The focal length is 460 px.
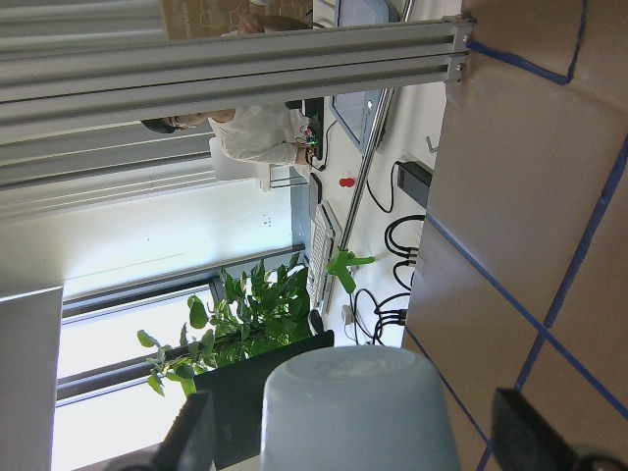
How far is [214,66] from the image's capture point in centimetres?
41.5

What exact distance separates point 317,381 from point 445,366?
64.0cm

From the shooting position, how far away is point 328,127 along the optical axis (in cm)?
115.7

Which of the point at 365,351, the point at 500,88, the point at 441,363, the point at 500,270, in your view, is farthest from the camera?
the point at 441,363

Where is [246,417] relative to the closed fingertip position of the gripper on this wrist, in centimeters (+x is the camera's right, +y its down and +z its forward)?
(-17.6, 37.3, 91.9)

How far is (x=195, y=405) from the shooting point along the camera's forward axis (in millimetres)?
134

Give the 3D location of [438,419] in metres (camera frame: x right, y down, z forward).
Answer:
(0.032, 0.048, 0.119)

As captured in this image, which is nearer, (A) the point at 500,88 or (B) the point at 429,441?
(B) the point at 429,441

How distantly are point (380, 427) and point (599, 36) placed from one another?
0.39m

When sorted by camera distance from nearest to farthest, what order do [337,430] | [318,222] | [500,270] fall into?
[337,430]
[500,270]
[318,222]

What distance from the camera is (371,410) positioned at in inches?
4.37

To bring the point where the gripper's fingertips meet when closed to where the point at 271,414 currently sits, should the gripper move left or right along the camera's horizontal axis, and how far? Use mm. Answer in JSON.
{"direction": "left", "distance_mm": 24}

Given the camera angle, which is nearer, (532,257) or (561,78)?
(561,78)

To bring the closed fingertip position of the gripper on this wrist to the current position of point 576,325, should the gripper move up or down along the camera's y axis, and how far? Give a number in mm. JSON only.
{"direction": "down", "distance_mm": 31}

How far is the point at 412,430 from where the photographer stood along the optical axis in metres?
0.11

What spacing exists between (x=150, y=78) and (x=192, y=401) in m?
0.34

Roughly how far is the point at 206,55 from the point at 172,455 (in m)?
0.37

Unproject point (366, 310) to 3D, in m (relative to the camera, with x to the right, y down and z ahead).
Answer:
(0.129, 0.192, 1.171)

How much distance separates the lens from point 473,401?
2.141 ft

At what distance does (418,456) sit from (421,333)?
2.227ft

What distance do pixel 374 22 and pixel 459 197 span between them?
0.37 metres

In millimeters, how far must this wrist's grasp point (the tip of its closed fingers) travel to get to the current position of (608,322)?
359

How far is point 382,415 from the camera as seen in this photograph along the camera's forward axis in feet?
0.36

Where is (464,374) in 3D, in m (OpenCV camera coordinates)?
(0.215, 0.201, 0.660)

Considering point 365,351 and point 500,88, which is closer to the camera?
point 365,351

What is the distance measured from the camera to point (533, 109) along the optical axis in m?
0.44

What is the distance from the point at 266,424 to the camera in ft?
0.41
